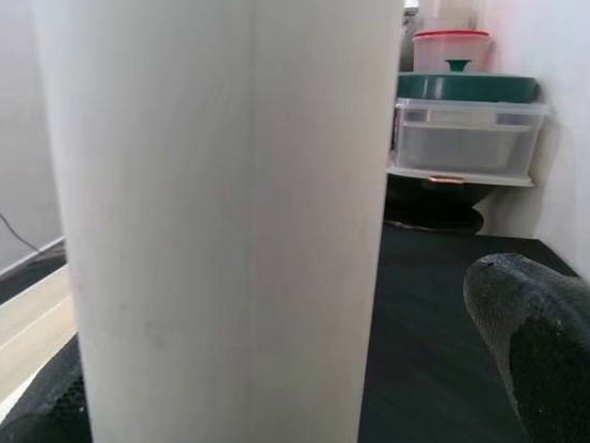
Which is farther out, the spot at x=545, y=74 or the spot at x=144, y=305? The spot at x=545, y=74
How much distance lies between the spot at x=551, y=146 and the spot at x=487, y=193, point to point? About 19.8 centimetres
The spot at x=77, y=383 and the spot at x=487, y=193: which is further from the camera? The spot at x=487, y=193
